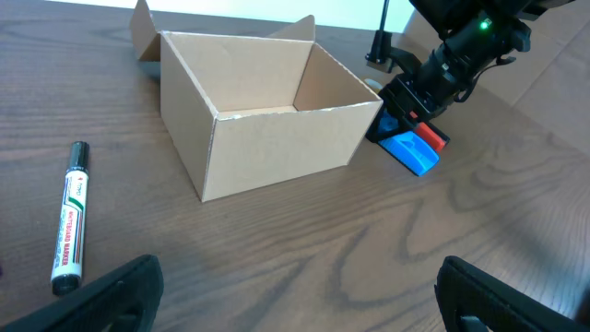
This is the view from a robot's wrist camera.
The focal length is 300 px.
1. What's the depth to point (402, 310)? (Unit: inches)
10.4
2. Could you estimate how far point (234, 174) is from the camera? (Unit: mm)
273
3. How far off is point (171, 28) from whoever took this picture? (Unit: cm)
52.0
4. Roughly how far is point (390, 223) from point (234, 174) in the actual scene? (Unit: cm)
18.3
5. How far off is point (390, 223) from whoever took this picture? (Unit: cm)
33.7
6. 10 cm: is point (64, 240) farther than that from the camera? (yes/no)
Yes.
